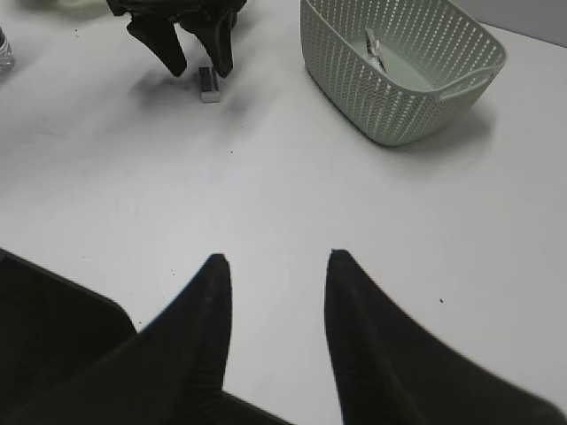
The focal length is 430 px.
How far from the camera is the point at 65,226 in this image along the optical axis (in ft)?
1.254

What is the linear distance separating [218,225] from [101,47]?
291 millimetres

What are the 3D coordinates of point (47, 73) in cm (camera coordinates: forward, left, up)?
(49.0, 26.6, 13.7)

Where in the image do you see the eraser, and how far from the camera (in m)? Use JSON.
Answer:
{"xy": [210, 81], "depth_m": 0.489}

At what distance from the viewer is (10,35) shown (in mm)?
523

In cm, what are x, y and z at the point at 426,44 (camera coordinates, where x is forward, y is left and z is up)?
(51.9, -16.7, 18.0)

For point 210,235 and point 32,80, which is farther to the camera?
point 32,80

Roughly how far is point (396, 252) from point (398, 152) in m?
0.123

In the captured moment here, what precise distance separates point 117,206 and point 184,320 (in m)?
0.341

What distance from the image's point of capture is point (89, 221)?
0.387 meters

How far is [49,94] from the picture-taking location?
0.472 meters

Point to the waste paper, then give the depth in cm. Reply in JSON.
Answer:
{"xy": [376, 46], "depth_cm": 52.2}

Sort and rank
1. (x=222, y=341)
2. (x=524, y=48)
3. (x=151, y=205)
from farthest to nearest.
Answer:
(x=524, y=48)
(x=151, y=205)
(x=222, y=341)

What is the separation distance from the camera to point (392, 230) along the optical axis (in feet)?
1.321

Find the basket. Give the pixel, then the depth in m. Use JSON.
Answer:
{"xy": [399, 62], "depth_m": 0.546}

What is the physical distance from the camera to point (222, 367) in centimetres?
10.7

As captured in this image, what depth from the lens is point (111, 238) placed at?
0.378m

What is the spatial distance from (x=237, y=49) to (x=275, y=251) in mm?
289

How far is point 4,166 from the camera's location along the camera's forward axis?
414mm
